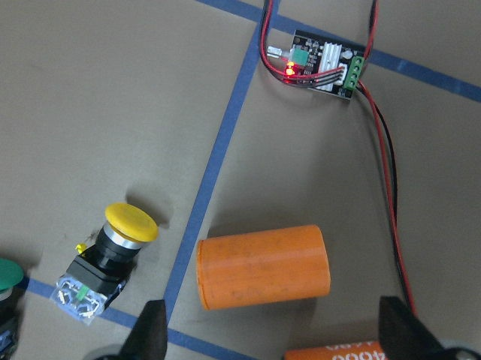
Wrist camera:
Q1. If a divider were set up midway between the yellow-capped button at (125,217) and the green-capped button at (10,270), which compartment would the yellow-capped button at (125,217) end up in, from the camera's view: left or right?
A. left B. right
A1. B

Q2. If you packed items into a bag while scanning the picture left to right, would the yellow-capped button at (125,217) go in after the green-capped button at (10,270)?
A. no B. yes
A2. B

